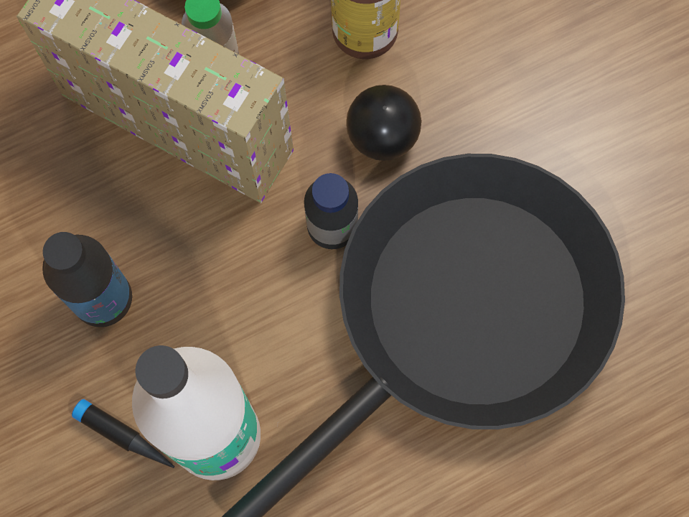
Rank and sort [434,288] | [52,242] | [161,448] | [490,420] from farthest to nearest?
[434,288] → [490,420] → [52,242] → [161,448]

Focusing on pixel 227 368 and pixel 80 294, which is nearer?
pixel 227 368

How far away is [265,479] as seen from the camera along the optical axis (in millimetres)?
934

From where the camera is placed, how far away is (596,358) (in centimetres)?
98.5

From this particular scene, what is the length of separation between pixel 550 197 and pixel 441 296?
0.128 m

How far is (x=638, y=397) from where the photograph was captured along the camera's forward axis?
1013 mm

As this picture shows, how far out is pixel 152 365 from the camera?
2.358 ft

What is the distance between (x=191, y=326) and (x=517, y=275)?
0.946 feet

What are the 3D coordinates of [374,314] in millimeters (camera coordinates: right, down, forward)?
(26, 49, 1031)

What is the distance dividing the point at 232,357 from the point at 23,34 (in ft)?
1.218

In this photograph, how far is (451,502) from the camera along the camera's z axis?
3.248ft

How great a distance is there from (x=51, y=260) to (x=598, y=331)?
45.4 centimetres

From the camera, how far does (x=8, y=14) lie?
3.669ft

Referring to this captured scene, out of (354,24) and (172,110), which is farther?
(354,24)

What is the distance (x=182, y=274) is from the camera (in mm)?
1047

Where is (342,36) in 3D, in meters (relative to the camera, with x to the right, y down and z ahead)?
(-0.002, -0.202, 1.075)

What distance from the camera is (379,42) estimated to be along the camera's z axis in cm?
107.5
